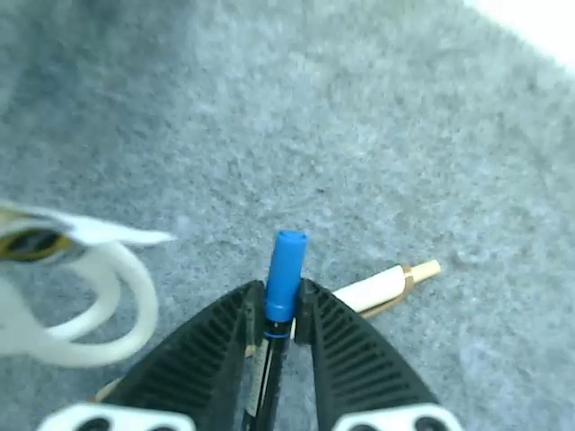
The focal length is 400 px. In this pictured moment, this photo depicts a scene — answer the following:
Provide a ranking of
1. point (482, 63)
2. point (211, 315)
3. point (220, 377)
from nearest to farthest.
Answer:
point (220, 377), point (211, 315), point (482, 63)

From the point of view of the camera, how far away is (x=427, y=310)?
0.514 ft

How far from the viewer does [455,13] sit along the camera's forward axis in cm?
15.4

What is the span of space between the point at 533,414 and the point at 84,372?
6.99 inches

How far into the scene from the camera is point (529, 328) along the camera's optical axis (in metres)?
0.155

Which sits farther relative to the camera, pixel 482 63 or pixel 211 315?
pixel 482 63

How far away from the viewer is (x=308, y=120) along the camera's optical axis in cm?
15.7

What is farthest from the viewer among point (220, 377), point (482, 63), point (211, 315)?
point (482, 63)

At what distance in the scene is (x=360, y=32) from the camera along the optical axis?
0.155m

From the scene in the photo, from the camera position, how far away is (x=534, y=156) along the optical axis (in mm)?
154

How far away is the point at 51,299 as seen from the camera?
0.164m

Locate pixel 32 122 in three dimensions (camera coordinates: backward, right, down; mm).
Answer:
(-162, -106, -37)

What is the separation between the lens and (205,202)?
0.159 m

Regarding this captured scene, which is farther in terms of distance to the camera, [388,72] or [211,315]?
[388,72]

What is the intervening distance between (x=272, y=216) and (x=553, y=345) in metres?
0.118

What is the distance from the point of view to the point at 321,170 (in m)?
0.157

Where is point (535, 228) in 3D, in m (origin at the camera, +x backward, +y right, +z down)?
(-0.155, 0.090, 0.005)

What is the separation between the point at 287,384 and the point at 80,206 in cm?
10.8

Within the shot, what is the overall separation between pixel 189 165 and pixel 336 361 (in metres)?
0.100

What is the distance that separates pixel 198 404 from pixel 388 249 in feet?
0.322

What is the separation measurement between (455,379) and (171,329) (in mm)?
112

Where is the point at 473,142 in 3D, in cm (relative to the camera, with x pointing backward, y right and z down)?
(-15.5, 6.7, -2.8)

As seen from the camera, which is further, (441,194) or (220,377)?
(441,194)
